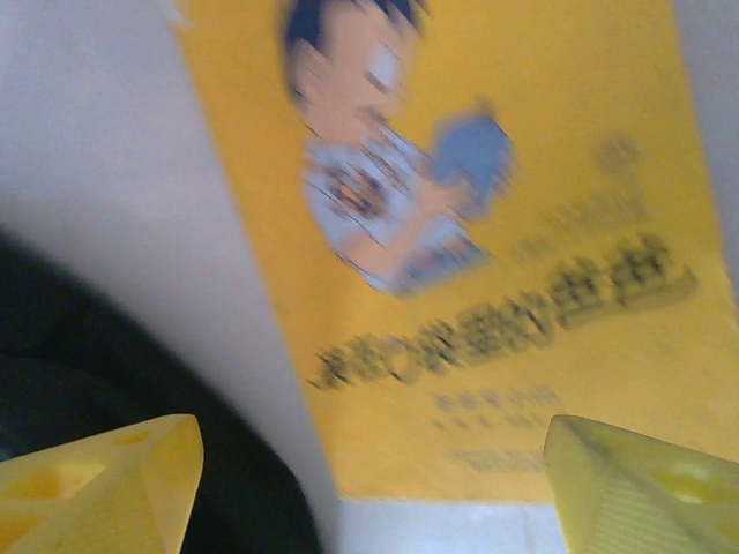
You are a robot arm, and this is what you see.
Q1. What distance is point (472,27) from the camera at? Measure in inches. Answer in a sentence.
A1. From the viewpoint of this photo, point (472,27) is 4.9 inches away.

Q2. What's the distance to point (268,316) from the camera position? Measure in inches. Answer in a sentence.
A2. The depth at point (268,316) is 7.8 inches.

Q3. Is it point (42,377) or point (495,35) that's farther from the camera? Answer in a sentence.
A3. Ranking point (42,377) and point (495,35) by depth, the farther comes out as point (42,377).

